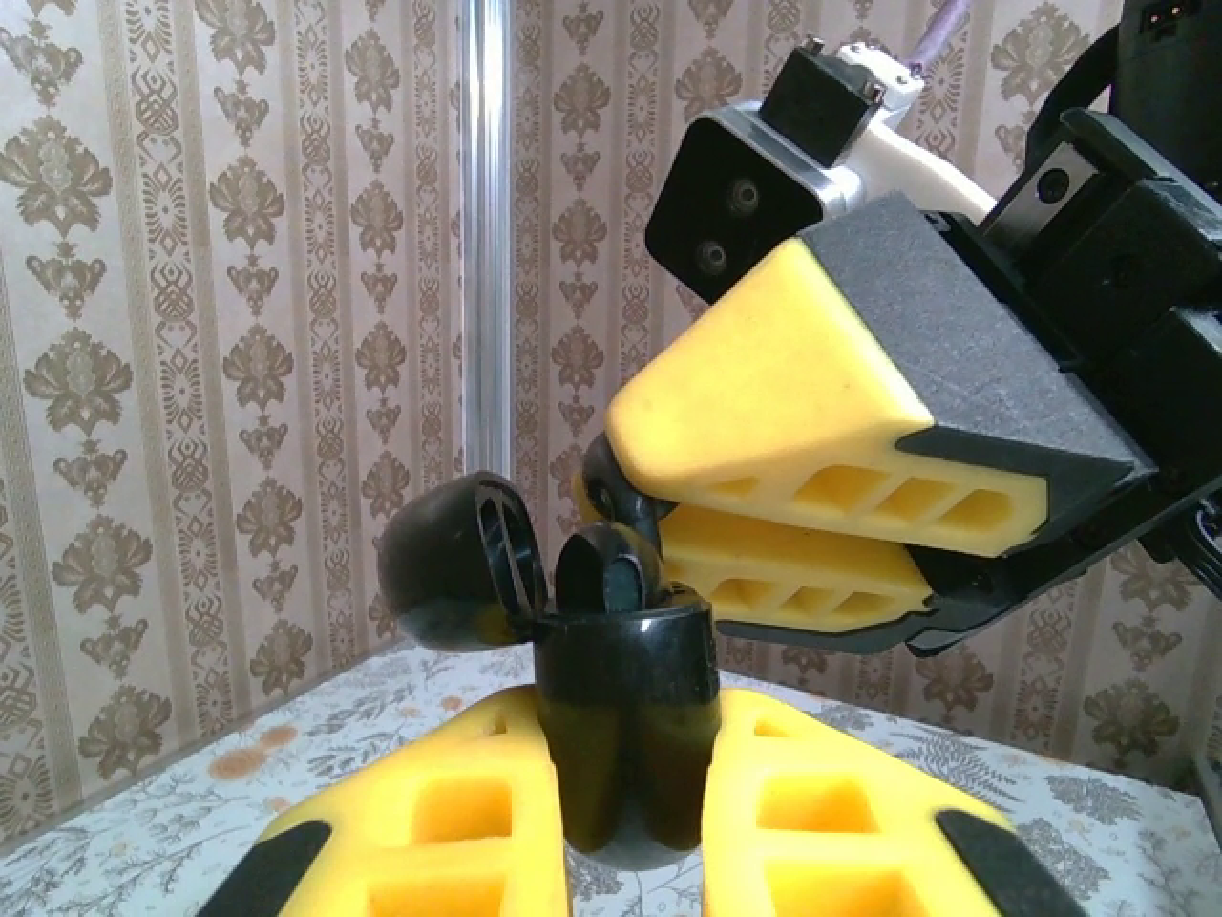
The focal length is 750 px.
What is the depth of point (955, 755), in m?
0.610
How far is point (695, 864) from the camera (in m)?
0.485
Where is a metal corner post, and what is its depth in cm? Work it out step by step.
Pixel: (493, 176)
Opposite edges: (462, 238), (509, 238)
Span in the image = 509 − 462 = 47 px
True span ≈ 5.4 cm
Distance = focal length × true span / span in the image = 750 × 5.4 / 47 = 86.2 cm
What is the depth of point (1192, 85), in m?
0.162
